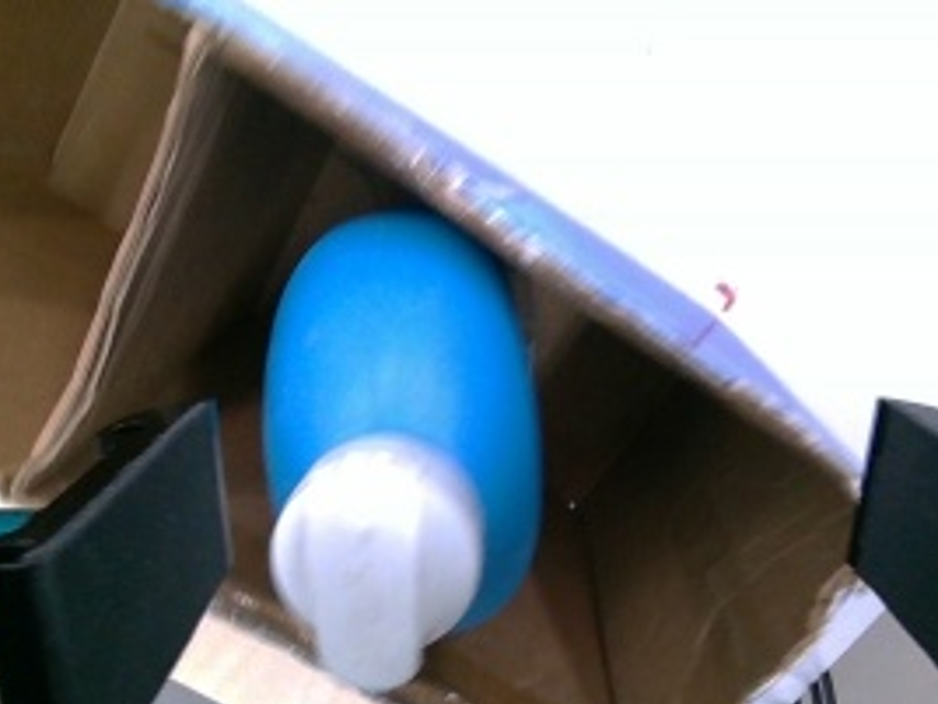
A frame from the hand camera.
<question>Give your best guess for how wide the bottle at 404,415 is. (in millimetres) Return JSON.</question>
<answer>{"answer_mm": 51}</answer>
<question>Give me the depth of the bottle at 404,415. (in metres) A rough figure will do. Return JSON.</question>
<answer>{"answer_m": 0.13}</answer>
